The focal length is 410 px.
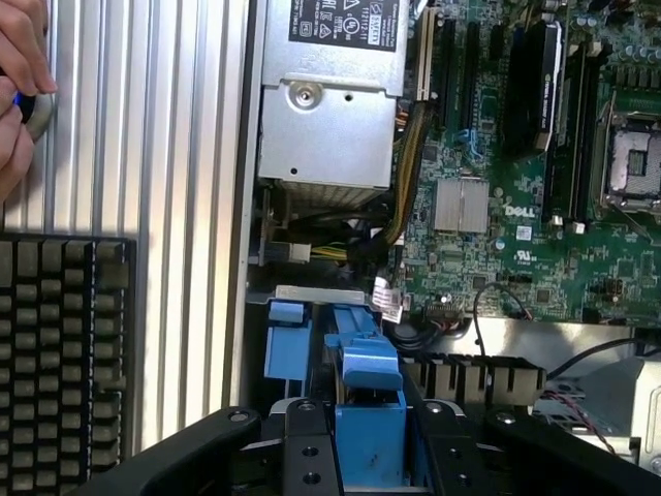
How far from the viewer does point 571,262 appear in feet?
1.16

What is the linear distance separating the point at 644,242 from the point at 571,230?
81mm

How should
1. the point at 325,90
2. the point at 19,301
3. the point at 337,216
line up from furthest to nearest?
1. the point at 19,301
2. the point at 337,216
3. the point at 325,90

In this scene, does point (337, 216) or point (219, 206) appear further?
point (219, 206)

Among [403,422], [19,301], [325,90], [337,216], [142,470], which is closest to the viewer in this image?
[142,470]

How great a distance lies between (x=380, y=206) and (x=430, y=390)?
0.13 m

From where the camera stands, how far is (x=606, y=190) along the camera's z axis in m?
0.35

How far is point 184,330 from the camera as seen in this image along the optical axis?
363 millimetres

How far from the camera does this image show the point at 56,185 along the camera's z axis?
35.0 centimetres

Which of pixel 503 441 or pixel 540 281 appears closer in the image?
pixel 503 441

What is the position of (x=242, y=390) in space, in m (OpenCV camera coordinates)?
(-0.042, 0.066, 0.195)

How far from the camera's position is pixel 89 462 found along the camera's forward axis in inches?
12.92

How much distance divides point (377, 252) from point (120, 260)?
0.21m

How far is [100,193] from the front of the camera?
1.157ft

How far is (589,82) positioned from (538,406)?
0.27 metres

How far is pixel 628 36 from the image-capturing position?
34.9 cm

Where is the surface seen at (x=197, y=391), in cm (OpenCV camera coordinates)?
(-11.9, 12.5, 36.6)

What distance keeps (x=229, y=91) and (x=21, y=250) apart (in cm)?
21.3

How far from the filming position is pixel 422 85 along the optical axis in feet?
1.07

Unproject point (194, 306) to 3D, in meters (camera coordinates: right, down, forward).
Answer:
(-0.121, 0.048, 0.362)

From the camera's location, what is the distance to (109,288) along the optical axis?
329 millimetres

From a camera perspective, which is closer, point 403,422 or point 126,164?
point 403,422

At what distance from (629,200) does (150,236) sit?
1.380 feet
